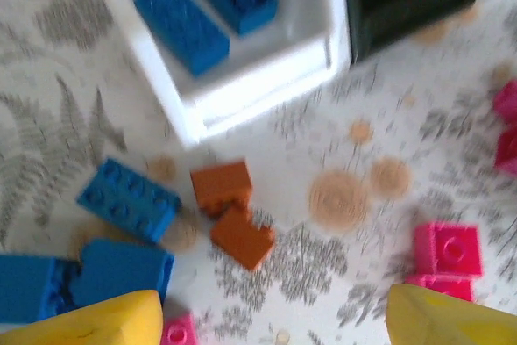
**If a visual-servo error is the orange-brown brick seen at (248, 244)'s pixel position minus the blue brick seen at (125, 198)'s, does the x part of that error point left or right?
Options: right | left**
right

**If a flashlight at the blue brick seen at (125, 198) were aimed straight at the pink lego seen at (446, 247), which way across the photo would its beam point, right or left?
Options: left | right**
right

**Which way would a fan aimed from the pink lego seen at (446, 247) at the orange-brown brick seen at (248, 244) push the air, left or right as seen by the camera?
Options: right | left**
left

